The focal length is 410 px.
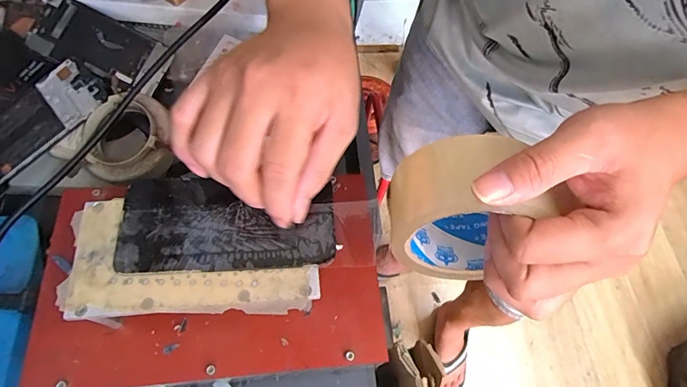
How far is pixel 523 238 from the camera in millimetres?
215

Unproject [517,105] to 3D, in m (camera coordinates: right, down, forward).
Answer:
(0.190, -0.096, 0.452)

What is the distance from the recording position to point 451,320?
1004 mm

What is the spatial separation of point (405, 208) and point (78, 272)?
0.706 feet

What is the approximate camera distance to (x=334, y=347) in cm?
30.9

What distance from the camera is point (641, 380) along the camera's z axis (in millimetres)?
1137

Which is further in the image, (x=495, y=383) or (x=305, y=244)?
(x=495, y=383)

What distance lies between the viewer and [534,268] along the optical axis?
8.93 inches

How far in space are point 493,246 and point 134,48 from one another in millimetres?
420

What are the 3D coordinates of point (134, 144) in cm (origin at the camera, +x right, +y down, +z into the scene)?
(-22.5, -5.3, 44.5)

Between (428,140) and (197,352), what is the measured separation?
0.456 m

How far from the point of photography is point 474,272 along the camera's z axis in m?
0.282

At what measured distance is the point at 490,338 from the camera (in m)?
1.167

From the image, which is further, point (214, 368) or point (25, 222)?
point (25, 222)

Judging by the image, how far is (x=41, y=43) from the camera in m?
0.440

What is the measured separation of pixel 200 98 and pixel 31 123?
282 millimetres

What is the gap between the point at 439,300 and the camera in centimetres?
119.5

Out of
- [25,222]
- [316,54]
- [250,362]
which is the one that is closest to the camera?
[316,54]

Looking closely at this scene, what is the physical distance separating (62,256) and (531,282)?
1.129 ft

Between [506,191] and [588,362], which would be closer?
[506,191]

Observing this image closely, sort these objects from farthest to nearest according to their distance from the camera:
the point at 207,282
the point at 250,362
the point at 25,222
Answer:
1. the point at 25,222
2. the point at 250,362
3. the point at 207,282

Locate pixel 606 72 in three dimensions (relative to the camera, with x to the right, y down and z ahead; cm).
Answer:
(19.0, -8.7, 29.8)

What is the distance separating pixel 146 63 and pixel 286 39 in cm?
27.5
